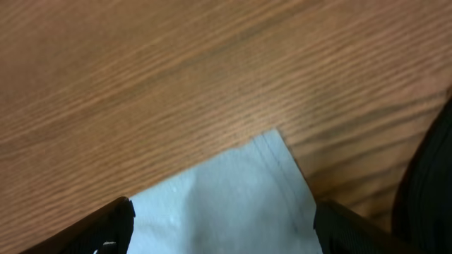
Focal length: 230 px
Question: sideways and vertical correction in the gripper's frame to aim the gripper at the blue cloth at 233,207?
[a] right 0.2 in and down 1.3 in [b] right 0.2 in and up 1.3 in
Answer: a

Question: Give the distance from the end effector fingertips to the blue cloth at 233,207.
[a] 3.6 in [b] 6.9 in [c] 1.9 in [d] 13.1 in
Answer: c

